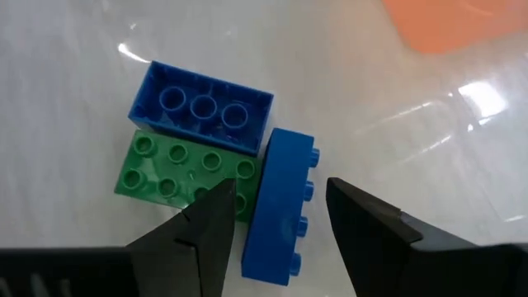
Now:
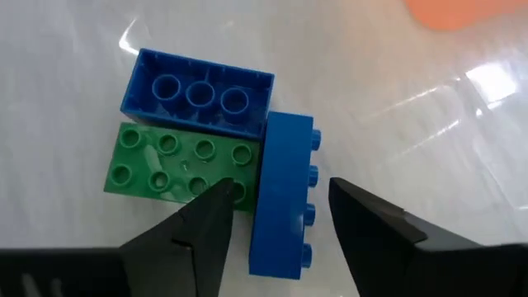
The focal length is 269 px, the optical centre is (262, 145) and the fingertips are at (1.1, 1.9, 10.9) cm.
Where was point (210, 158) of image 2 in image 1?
[216, 170]
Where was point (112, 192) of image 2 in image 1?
[122, 194]
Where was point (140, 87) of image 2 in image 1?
[148, 97]
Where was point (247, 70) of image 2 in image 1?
[248, 88]
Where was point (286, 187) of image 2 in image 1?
[283, 199]
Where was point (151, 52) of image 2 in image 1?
[161, 65]
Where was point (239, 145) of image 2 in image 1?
[244, 160]
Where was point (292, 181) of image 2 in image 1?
[289, 195]
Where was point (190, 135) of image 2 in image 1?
[198, 147]
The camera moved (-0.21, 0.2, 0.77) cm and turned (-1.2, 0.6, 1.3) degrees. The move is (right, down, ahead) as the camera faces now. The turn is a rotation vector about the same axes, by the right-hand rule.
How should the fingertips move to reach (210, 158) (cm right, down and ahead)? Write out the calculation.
In image 1: (216, 170)
Lens distortion: small
With the camera's turn undone = (216, 170) rotated by (1.2, -0.6, -1.3) degrees = (214, 165)
Disparity in y = 165 - 158 = 7 px, too small to triangulate
Depth by eye ≈ 12.1 cm
Right of the camera = (x - centre x) * depth / focal length = (210 - 262) * 12.1 / 269 = -2.3 cm
Down from the camera = (y - centre y) * depth / focal length = (158 - 145) * 12.1 / 269 = 0.6 cm
Offset = (right, down, depth) - fingertips = (-2.3, 0.6, 12.1) - (1.1, 1.9, 10.9) = (-3.4, -1.3, 1.2) cm
Would the fingertips close on that exact spot? no
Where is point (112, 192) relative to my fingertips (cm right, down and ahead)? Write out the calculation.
In image 1: (122, 194)
Lens distortion: small
With the camera's turn undone = (122, 194) rotated by (1.2, -0.6, -1.3) degrees = (120, 192)
Disparity in x = 120 - 112 = 8 px, too small to triangulate
Depth by eye ≈ 11.6 cm
Right of the camera = (x - centre x) * depth / focal length = (112 - 262) * 11.6 / 269 = -6.5 cm
Down from the camera = (y - centre y) * depth / focal length = (192 - 145) * 11.6 / 269 = 2.0 cm
Offset = (right, down, depth) - fingertips = (-6.5, 2.0, 11.6) - (1.1, 1.9, 10.9) = (-7.6, 0.1, 0.7) cm
Would the fingertips close on that exact spot? no
